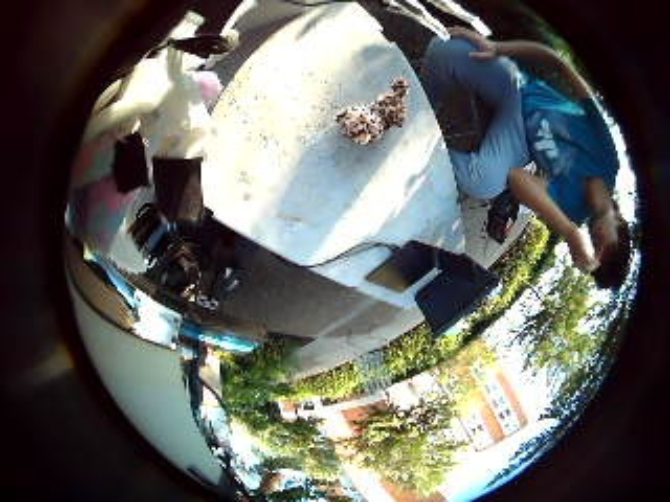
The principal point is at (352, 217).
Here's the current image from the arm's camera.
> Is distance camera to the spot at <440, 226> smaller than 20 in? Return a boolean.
False
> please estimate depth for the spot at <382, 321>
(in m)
2.57 m.
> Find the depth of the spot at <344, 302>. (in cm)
175 cm.
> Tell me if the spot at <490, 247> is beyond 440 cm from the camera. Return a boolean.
False
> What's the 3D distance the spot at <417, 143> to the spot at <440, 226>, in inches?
15 in.
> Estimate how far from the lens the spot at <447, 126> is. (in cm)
84 cm.
